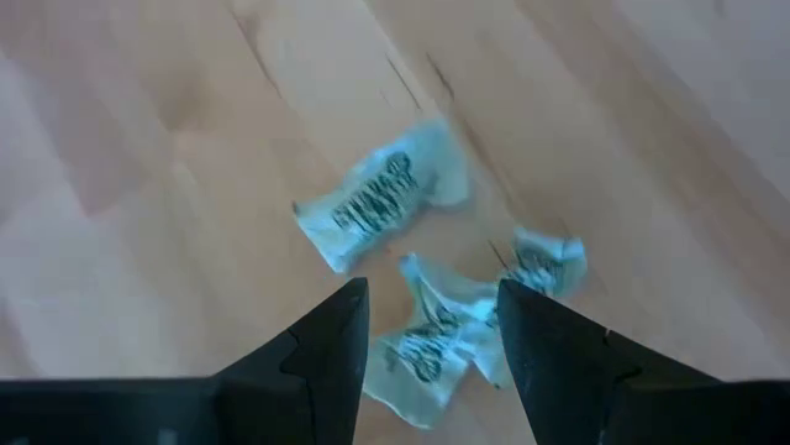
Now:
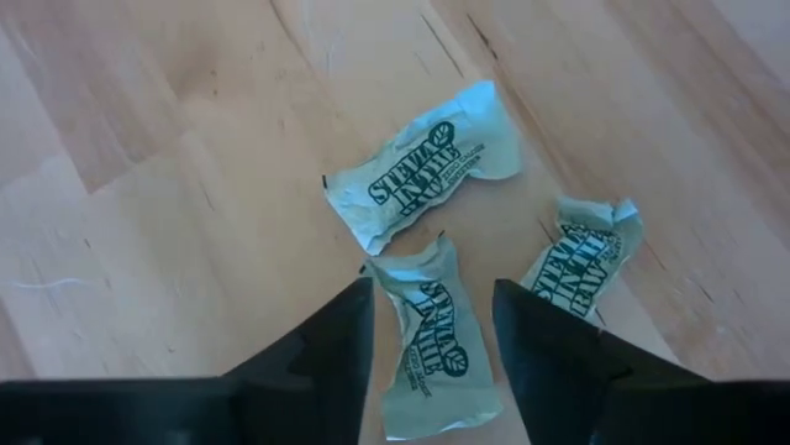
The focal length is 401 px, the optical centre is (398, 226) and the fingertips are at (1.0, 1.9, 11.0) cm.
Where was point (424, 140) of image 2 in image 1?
[382, 171]
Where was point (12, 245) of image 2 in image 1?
[19, 264]
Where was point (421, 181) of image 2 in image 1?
[380, 206]
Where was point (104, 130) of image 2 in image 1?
[102, 161]
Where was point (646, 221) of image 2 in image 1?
[588, 255]
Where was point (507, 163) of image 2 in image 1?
[458, 191]
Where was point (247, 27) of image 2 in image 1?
[230, 68]
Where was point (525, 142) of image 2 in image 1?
[474, 170]
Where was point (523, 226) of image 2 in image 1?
[476, 249]
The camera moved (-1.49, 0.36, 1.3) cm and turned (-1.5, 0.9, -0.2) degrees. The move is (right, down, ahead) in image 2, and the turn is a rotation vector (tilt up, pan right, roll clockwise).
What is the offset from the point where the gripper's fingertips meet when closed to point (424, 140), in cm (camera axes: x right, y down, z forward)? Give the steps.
Same point in image 1: (382, 171)
Lens distortion: small
With the camera's turn undone = (382, 171) rotated by (1.5, -0.9, 0.2) degrees = (376, 160)
Disparity in x = 376 − 424 = -48 px
Pixels from centre = 376 − 398 = -22 px
Depth = (focal length × move right − pixels from centre × move ahead) / disparity = (401 × (-1.49) − (-22) × 1.3) / (-48) = (-597.49 − (-28.6)) / (-48) = -568.89 / (-48) = 11.9 cm
Right of the camera = (x − centre x) × depth / focal length = (424 − 398) × 11.9 / 401 = 0.8 cm
Down from the camera = (y − centre y) × depth / focal length = (140 − 226) × 11.9 / 401 = -2.6 cm
From the fingertips = (right, down, depth) − fingertips = (0.8, -2.6, 11.9) − (1.0, 1.9, 11.0) = (-0.2, -4.5, 0.9) cm
If I closed now, would that point be between the fingertips? no
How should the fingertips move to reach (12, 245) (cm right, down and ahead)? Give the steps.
Same point in image 1: (19, 264)
Lens distortion: small
With the camera's turn undone = (19, 264) rotated by (1.5, -0.9, 0.2) degrees = (8, 253)
Disparity in y = 253 − 245 = 8 px, too small to triangulate
Depth ≈ 13.8 cm
Right of the camera = (x − centre x) × depth / focal length = (12 − 398) × 13.8 / 401 = -13.3 cm
Down from the camera = (y − centre y) × depth / focal length = (245 − 226) × 13.8 / 401 = 0.7 cm
From the fingertips = (right, down, depth) − fingertips = (-13.3, 0.7, 13.8) − (1.0, 1.9, 11.0) = (-14.3, -1.2, 2.8) cm
If I closed now, would that point be between the fingertips? no
